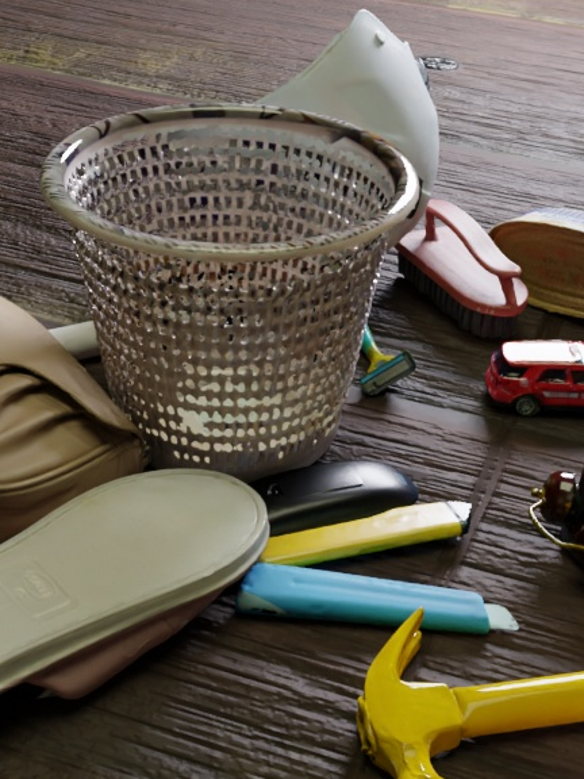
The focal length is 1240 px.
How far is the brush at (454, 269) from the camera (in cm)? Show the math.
Edge pixels: (402, 238), (515, 334)
True size parallel to the image plane ≈ 12.0 cm
Apparent size = √((515 − 402)² + (334 − 238)²) = 148 px
Distance = focal length × true size ÷ apparent size = 1240 × 12.0 ÷ 148 = 100.5 cm
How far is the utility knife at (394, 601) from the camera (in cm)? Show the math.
Edge pixels: (238, 587), (515, 619)
True size parallel to the image plane ≈ 16.0 cm
Apparent size = √((515 − 238)² + (619 − 587)²) = 279 px
Distance = focal length × true size ÷ apparent size = 1240 × 16.0 ÷ 279 = 71.1 cm
